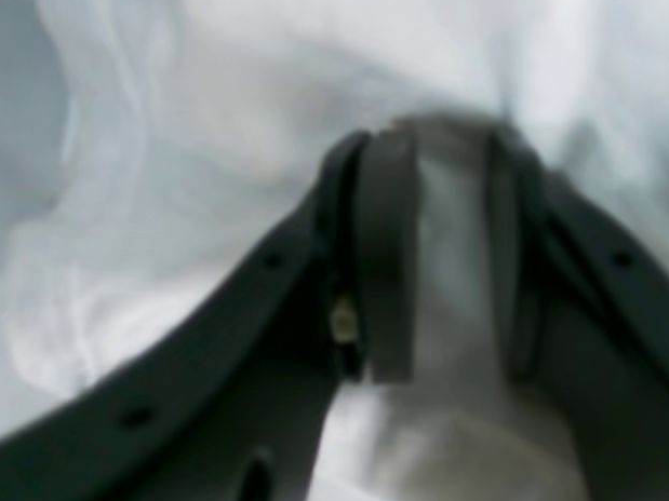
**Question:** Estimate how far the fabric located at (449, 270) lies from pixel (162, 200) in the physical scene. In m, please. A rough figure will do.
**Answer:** 0.07 m

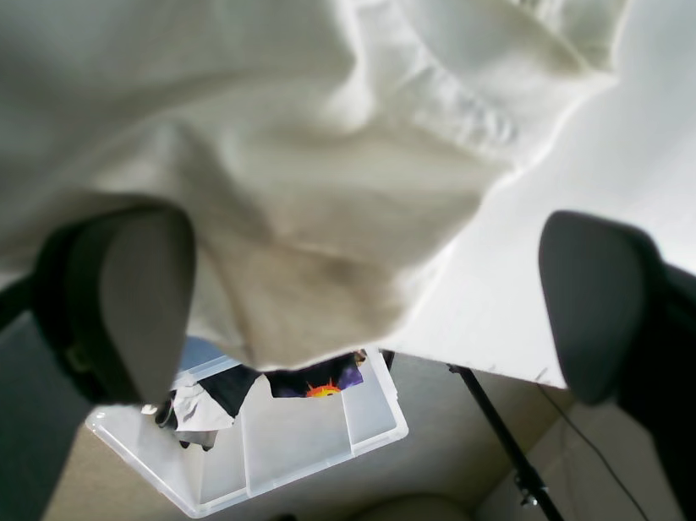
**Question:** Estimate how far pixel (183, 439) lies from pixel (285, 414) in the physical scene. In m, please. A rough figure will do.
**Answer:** 0.23 m

